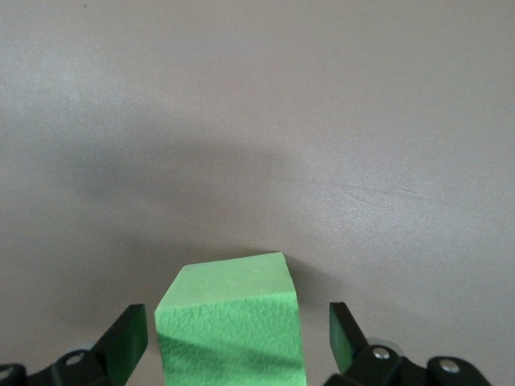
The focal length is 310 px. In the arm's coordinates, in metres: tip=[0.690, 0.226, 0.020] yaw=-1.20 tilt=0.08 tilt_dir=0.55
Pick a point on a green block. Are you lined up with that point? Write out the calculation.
Green block: at (229, 326)
Where the gripper would land: (239, 307)
Error right in the picture ≈ -0.002 m
Error up in the picture ≈ 0.006 m, ignoring height (the point only appears below the landing spot because of the viewpoint)
Picture right, in the arm's axes = (cos(yaw), sin(yaw)) = (cos(-1.20), sin(-1.20)) = (0.362, -0.932)
Picture up, in the arm's axes = (-sin(yaw), cos(yaw)) = (0.932, 0.362)
Move = error right × picture right + error up × picture up = -0.002 × (0.362, -0.932) + 0.006 × (0.932, 0.362) = (0.005, 0.004) m
New position = tip + move = (0.690, 0.226) + (0.005, 0.004) = (0.695, 0.230) m
Length of the move = √(0.005² + 0.004²) = 0.006 m
Lined up (within 0.02 m)? 0.006 < 0.02, so yes
